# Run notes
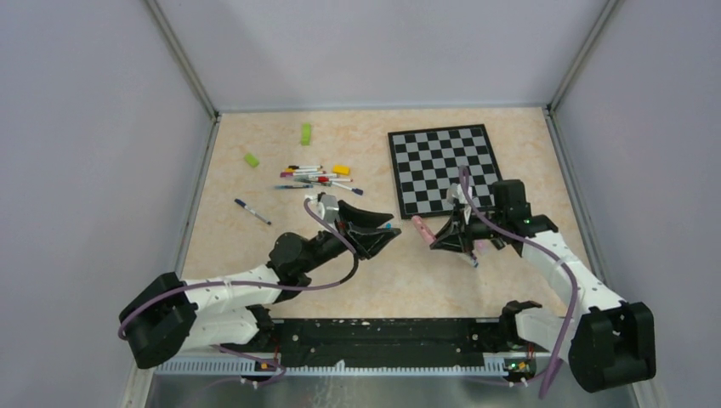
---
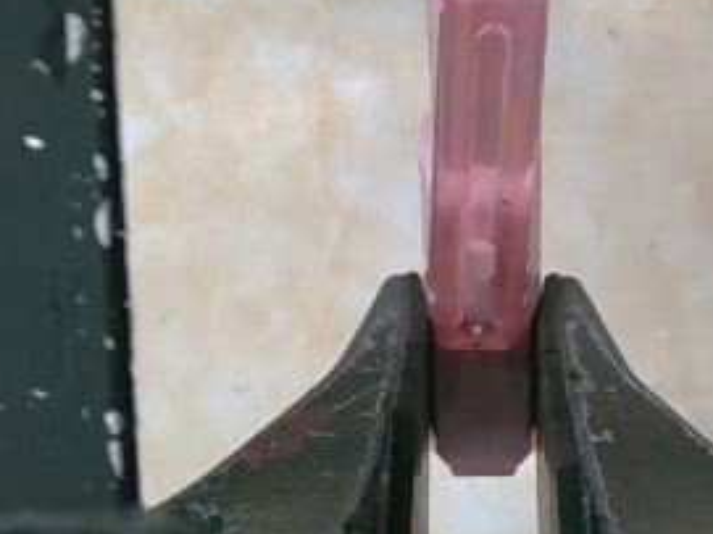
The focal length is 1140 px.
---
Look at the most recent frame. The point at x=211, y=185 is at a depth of 33.8 cm.
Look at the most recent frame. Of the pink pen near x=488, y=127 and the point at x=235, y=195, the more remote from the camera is the point at x=235, y=195.
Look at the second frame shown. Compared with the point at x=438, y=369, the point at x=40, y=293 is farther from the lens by 22.2 cm.
